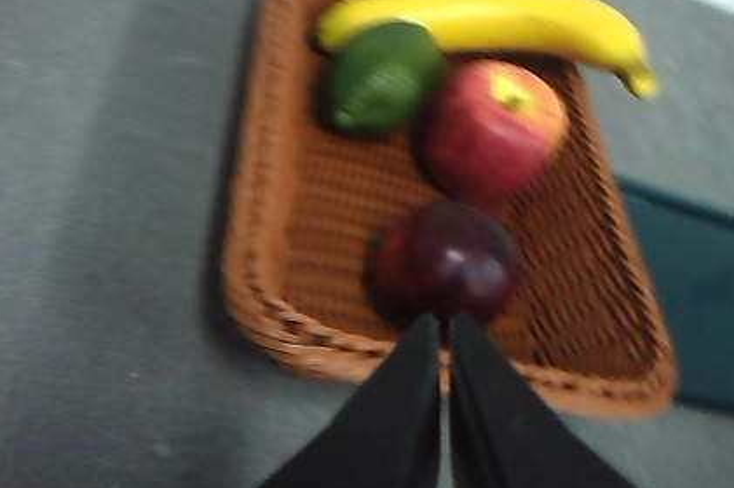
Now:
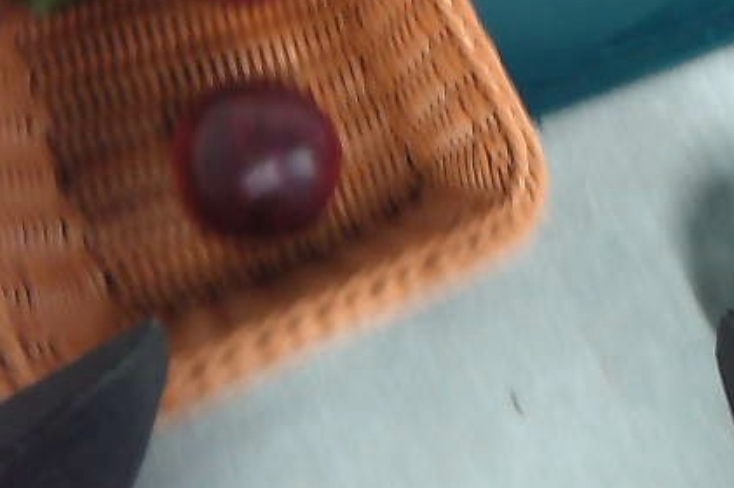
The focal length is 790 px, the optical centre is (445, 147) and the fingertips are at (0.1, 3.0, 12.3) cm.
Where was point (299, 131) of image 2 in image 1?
[502, 246]
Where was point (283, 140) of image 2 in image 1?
[490, 244]
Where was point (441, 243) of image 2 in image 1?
[581, 379]
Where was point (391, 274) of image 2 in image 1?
[538, 375]
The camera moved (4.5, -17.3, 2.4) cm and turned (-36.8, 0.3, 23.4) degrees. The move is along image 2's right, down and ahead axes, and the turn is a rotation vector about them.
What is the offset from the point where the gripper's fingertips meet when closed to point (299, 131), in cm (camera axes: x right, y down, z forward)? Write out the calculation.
Same point in image 1: (502, 246)
Lens distortion: small
With the camera's turn undone = (502, 246) rotated by (36.8, -0.3, -23.4) degrees = (429, -324)
Shift in y = -324 - 131 = -455 px
Pixels from centre = -324 - 147 = -471 px
Depth = (focal length × move down - pixels from centre × move ahead) / shift = (790 × (-17.3) - (-471) × 2.4) / (-455) = (-13667 - (-1130.4)) / (-455) = -12536.6 / (-455) = 27.6 cm
Right of the camera = (x - centre x) × depth / focal length = (299 - 445) × 27.6 / 790 = -5.1 cm
Down from the camera = (y - centre y) × depth / focal length = (131 - 147) × 27.6 / 790 = -0.6 cm
Offset = (right, down, depth) - fingertips = (-5.1, -0.6, 27.6) - (0.1, 3.0, 12.3) = (-5.2, -3.6, 15.3) cm
Would the fingertips close on that exact spot? no
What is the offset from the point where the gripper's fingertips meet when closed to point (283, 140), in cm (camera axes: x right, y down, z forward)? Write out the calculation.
Same point in image 1: (490, 244)
Lens distortion: small
With the camera's turn undone = (490, 244) rotated by (36.8, -0.3, -23.4) degrees = (416, -320)
Shift in y = -320 - 140 = -460 px
Pixels from centre = -320 - 147 = -467 px
Depth = (focal length × move down - pixels from centre × move ahead) / shift = (790 × (-17.3) - (-467) × 2.4) / (-460) = (-13667 - (-1120.8)) / (-460) = -12546.2 / (-460) = 27.3 cm
Right of the camera = (x - centre x) × depth / focal length = (283 - 445) × 27.3 / 790 = -5.6 cm
Down from the camera = (y - centre y) × depth / focal length = (140 - 147) × 27.3 / 790 = -0.2 cm
Offset = (right, down, depth) - fingertips = (-5.6, -0.2, 27.3) - (0.1, 3.0, 12.3) = (-5.7, -3.2, 15.0) cm
Would the fingertips close on that exact spot? no
